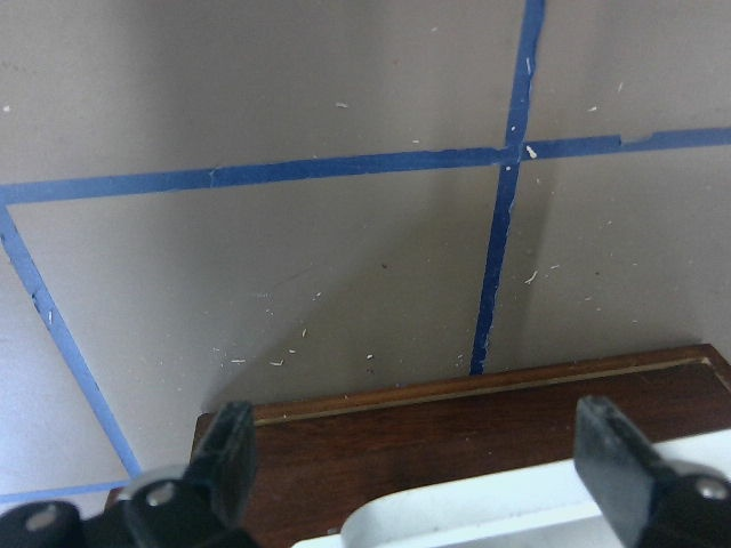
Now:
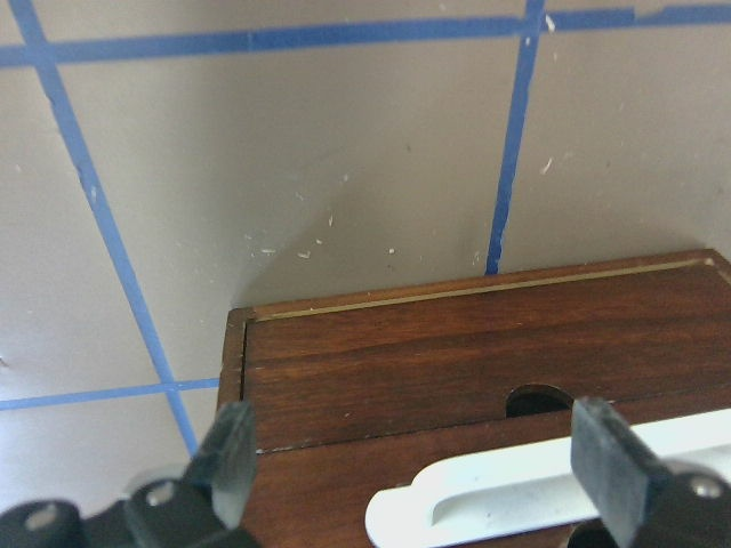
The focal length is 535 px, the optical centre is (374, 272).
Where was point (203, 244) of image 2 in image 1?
[171, 358]
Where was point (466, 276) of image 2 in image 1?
[448, 377]
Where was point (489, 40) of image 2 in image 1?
[468, 167]
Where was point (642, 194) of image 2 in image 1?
[632, 299]
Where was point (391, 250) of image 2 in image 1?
[369, 356]
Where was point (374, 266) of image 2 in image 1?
[351, 371]
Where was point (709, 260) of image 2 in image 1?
[706, 360]
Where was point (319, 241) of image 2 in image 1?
[292, 350]
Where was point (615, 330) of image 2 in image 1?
hidden
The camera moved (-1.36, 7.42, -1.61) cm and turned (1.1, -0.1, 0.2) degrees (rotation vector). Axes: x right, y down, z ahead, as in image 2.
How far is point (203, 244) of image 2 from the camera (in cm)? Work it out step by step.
Same point in image 1: (171, 358)
Lens distortion: small
With the camera's turn undone = (171, 358) rotated by (-1.1, 0.1, -0.2) degrees = (172, 369)
Parallax in y = 369 - 244 = 125 px
Pixels from centre = 369 - 272 = 97 px
Depth = (focal length × move down - pixels from centre × move ahead) / parallax = (535 × 7.42 - 97 × (-1.61)) / 125 = (3969.7 - (-156.17)) / 125 = 4125.87 / 125 = 33.0 cm
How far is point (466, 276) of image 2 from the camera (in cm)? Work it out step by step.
Same point in image 1: (448, 377)
Lens distortion: small
With the camera's turn undone = (448, 377) rotated by (-1.1, 0.1, -0.2) degrees = (450, 387)
Parallax in y = 387 - 276 = 111 px
Pixels from centre = 387 - 272 = 115 px
Depth = (focal length × move down - pixels from centre × move ahead) / parallax = (535 × 7.42 - 115 × (-1.61)) / 111 = (3969.7 - (-185.15)) / 111 = 4154.85 / 111 = 37.4 cm
